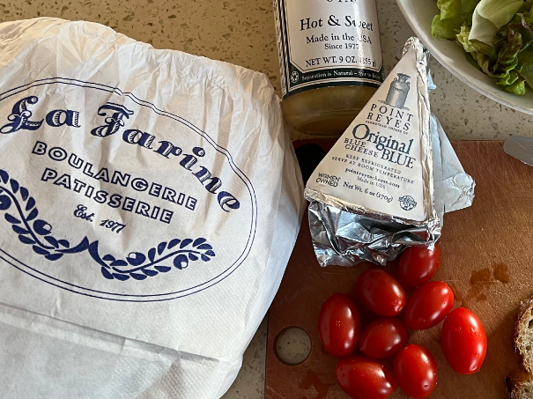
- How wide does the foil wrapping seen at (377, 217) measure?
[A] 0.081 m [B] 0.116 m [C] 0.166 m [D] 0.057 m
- [A] 0.081 m
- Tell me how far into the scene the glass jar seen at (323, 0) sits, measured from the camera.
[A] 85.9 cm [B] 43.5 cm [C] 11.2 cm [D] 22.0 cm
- [B] 43.5 cm
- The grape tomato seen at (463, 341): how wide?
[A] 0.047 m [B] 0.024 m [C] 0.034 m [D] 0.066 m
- [B] 0.024 m
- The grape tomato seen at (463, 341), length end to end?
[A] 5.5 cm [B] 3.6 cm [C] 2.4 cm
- [B] 3.6 cm
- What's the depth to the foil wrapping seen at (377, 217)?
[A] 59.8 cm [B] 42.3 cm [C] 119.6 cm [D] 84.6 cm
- [B] 42.3 cm
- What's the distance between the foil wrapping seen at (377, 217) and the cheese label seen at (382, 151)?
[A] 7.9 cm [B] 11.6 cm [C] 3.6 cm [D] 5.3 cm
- [C] 3.6 cm
